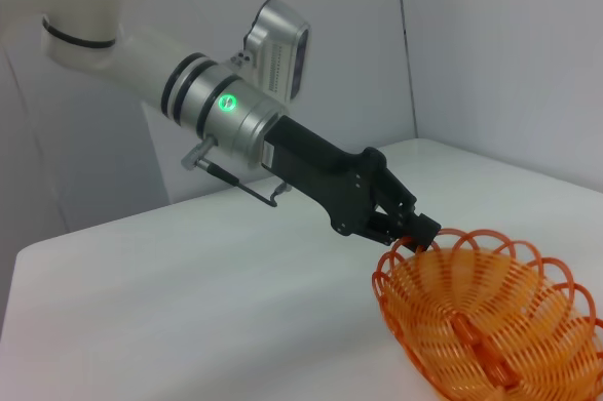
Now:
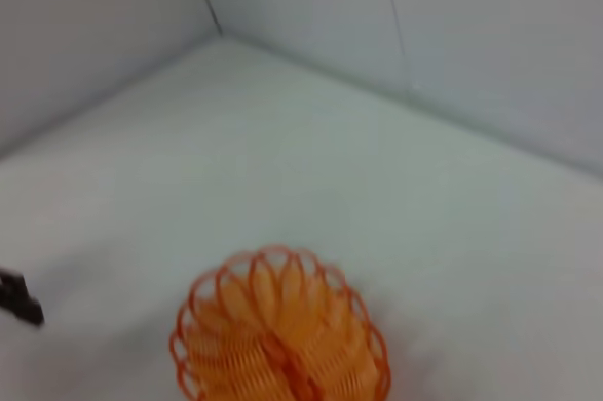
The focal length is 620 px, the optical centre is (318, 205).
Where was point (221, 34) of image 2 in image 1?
[417, 137]
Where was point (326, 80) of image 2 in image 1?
[523, 175]
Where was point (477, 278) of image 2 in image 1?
out of view
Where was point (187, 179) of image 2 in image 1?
hidden
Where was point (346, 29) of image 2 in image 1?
[559, 122]
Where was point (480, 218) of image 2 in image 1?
out of view
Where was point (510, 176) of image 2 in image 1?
out of view
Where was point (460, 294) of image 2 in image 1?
out of view
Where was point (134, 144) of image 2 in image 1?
hidden
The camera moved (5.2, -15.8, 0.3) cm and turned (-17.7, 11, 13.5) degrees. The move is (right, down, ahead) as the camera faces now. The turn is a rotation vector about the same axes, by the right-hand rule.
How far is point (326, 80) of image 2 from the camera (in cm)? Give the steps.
Match in image 1: (523, 175)
Lens distortion: small
Corrected for the turn = (523, 175) rotated by (17.7, -11, -13.5) degrees = (372, -55)
Parallax in y = -55 − 80 = -135 px
Pixels from centre = -55 − 205 = -260 px
Depth = (focal length × move down − pixels from centre × move ahead) / parallax = (620 × (-15.8) − (-260) × 0.3) / (-135) = (-9796 − (-78)) / (-135) = -9718 / (-135) = 72.0 cm
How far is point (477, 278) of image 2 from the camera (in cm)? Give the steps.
Match in image 1: out of view, so can't triangulate
Depth ≈ 44.0 cm
